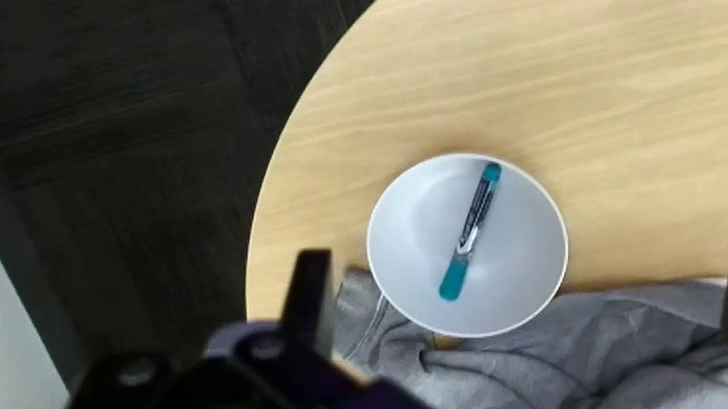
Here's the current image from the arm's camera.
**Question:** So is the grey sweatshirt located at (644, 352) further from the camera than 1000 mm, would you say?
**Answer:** No

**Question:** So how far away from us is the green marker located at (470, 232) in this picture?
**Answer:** Approximately 668 mm

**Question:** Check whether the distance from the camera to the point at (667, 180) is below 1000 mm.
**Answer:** Yes

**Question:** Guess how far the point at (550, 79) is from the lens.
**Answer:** Approximately 617 mm

